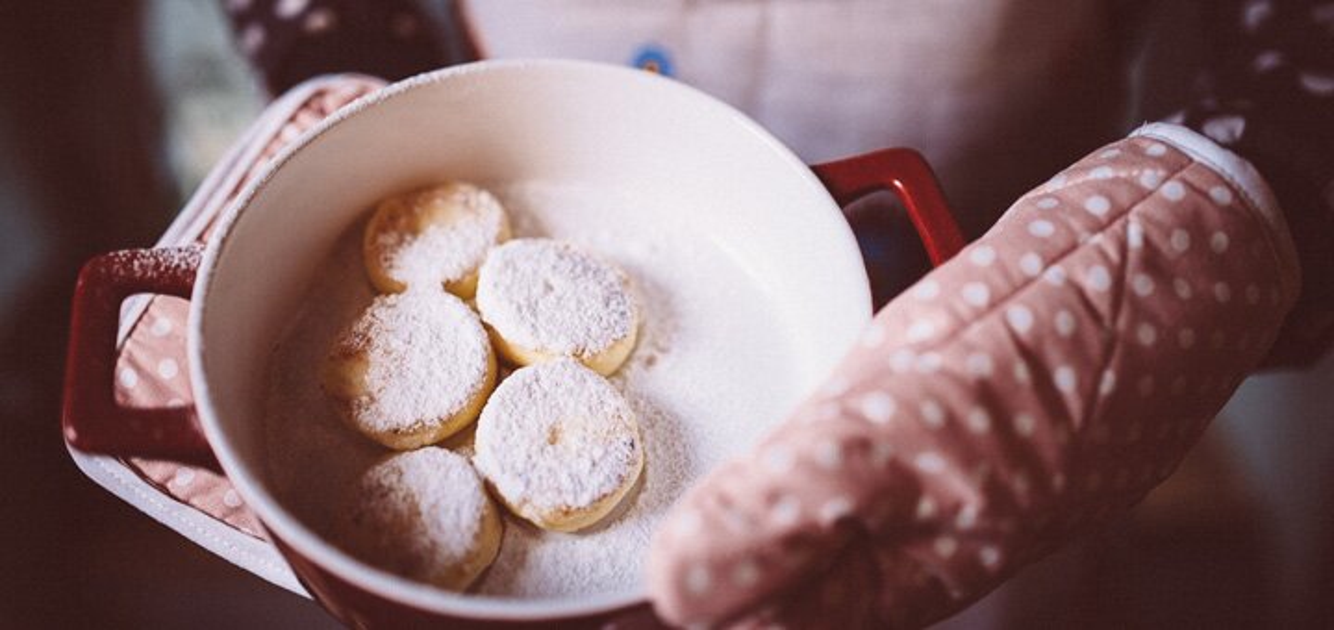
1. How wide does the hand have to open to take the baked scone @ x=412, y=367? Tell me briefly.
Close to 61 millimetres.
2. Any idea how wide the white pot interior is? Tell me briefly.
255 millimetres wide.
3. Between the pot rim @ x=254, y=482 and the baked scone @ x=412, y=367, what's the distance? Tell me briefly.
Estimated: 93 millimetres.
